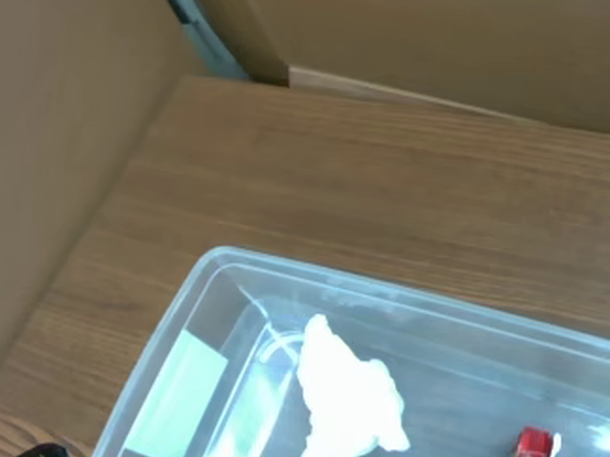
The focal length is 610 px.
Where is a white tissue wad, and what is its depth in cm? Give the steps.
Pixel: (351, 393)
Edges: (305, 401), (401, 407)
Span in the image = sqrt((401 - 305)^2 + (407 - 401)^2) = 96 px
True span ≈ 6.2 cm
Depth = focal length * true span / span in the image = 610 * 6.2 / 96 = 39.4 cm
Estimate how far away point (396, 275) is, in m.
0.49
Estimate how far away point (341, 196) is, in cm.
54.1
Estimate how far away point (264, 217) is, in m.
0.55
